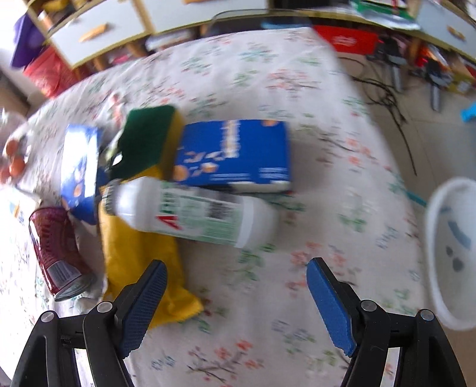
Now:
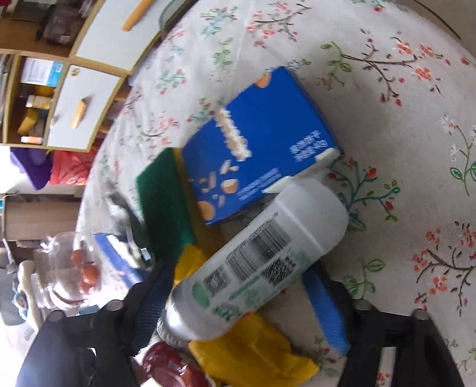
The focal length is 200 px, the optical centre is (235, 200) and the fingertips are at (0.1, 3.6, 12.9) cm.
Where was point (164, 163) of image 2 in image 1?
[159, 116]
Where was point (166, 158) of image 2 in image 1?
[162, 114]
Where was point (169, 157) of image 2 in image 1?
[167, 115]
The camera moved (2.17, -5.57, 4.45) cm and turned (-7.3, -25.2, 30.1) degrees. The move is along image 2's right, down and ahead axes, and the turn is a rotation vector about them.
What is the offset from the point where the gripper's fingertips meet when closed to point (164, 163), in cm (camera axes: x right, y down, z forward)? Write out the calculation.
In image 1: (159, 116)
Lens distortion: too large to triangulate
Estimated depth ~ 14.8 cm
Right of the camera ~ -5.5 cm
Down from the camera ~ -2.9 cm
From the fingertips = (right, down, depth) - fingertips = (-5.5, -2.9, 14.8) - (0.1, 3.6, 12.9) = (-5.6, -6.5, 1.9) cm
Between the fingers? no
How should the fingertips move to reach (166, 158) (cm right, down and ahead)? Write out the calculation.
In image 1: (162, 114)
Lens distortion: too large to triangulate
Estimated depth ~ 14.8 cm
Right of the camera ~ -5.4 cm
Down from the camera ~ -3.3 cm
From the fingertips = (right, down, depth) - fingertips = (-5.4, -3.3, 14.8) - (0.1, 3.6, 12.9) = (-5.5, -6.9, 1.9) cm
Between the fingers? no
